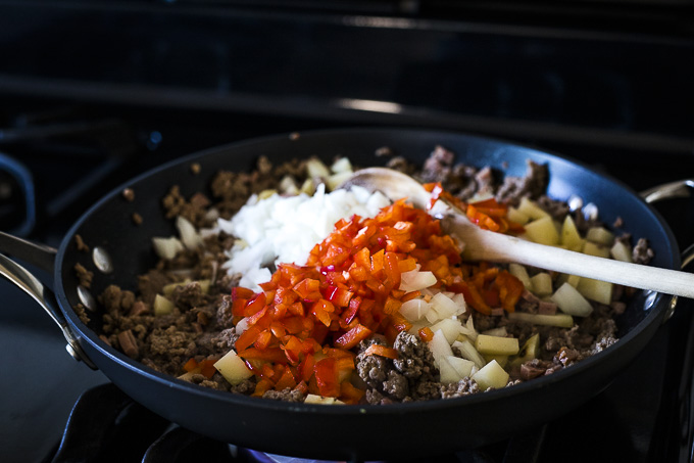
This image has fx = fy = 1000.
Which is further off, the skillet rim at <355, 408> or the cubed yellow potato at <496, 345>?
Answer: The cubed yellow potato.
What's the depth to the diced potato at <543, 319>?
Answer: About 54.1 centimetres.
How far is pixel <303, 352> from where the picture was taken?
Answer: About 49.3 centimetres.
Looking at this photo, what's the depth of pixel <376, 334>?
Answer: About 50.5 centimetres.
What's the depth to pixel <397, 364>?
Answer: About 48.0 centimetres.
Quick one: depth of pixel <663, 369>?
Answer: About 54.3 centimetres.
